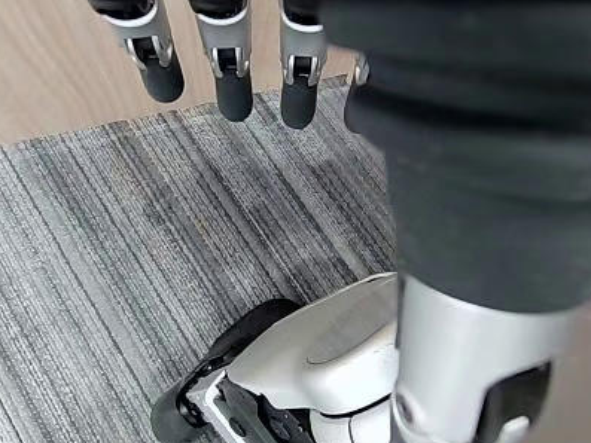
Input: I need the actual distance from the surface at <78, 350> to the surface at <110, 317>, not the on-screen one. Roughly is fine.
Output: 45 millimetres.
Input: I need to know if the surface at <110, 317> is closer than 700 millimetres to the camera.
Output: Yes.
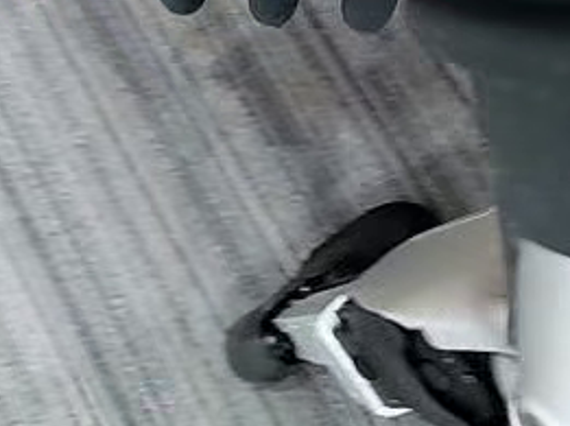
Input: I need the actual distance from the surface at <36, 213> to the surface at <250, 204>, not the on-screen one. Roughly is fine.
Output: 170 millimetres.
Input: I need to know if the surface at <97, 416> is closer than 1300 millimetres to the camera.
Output: Yes.
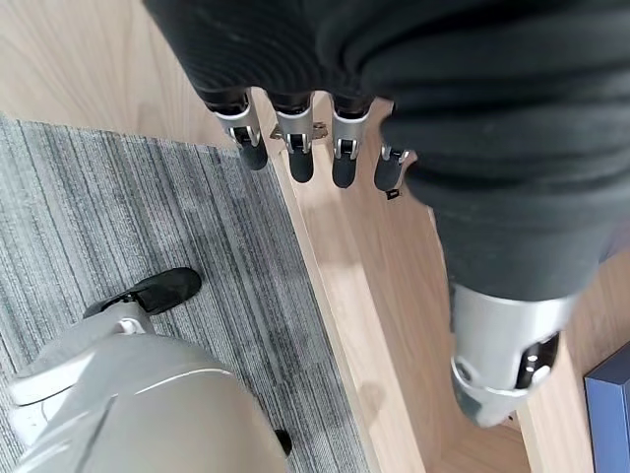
Input: I need the actual distance from the surface at <354, 153> to the surface at <161, 239>, not the on-screen one. Roughly is fine.
Output: 512 millimetres.
Input: I need to know if the surface at <162, 249> is closer than 1000 millimetres to the camera.
Output: Yes.
